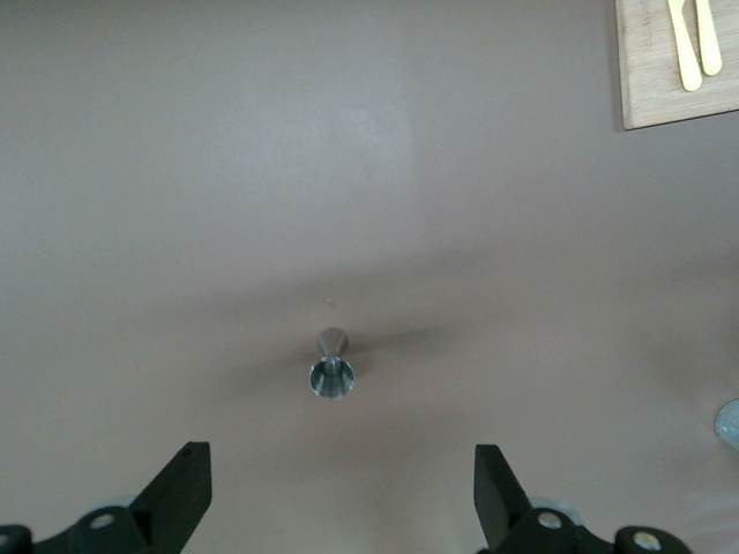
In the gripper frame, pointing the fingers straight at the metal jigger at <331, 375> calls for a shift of 0.037 m left and 0.071 m down.
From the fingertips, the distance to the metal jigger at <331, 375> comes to 0.338 m.
